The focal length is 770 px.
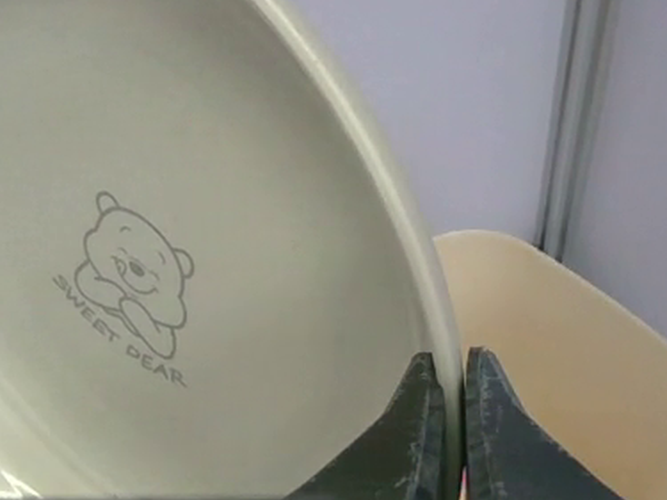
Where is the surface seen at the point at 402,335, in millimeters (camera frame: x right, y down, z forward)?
(14, 17, 148)

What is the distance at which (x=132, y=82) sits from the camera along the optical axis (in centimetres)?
16.6

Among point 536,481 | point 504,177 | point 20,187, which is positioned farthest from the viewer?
point 504,177

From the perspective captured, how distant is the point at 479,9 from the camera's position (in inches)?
22.49

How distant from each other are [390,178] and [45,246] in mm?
111

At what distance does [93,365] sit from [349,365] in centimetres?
8.2

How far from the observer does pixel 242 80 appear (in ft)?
0.492

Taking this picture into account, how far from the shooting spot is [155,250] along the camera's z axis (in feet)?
0.595

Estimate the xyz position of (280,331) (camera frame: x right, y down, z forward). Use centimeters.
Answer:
(-1.1, 1.8, 17.1)

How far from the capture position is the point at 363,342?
0.157 m

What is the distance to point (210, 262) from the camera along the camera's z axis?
0.174m

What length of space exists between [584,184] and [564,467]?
25.71 inches

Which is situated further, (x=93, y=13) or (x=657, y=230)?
(x=657, y=230)

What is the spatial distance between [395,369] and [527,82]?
0.531m

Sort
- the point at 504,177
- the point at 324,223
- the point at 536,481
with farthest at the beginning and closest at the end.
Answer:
the point at 504,177 > the point at 324,223 > the point at 536,481

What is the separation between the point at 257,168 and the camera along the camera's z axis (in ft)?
0.517

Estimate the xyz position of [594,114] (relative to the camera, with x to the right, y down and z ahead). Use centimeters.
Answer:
(22.7, -11.8, 64.1)

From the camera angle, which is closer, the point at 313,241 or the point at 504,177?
the point at 313,241

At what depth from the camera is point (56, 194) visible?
0.629 feet

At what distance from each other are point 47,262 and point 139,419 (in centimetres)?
4.6

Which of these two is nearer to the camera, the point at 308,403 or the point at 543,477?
the point at 543,477

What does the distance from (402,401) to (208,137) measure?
0.246ft

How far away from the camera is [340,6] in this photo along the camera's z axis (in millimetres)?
534
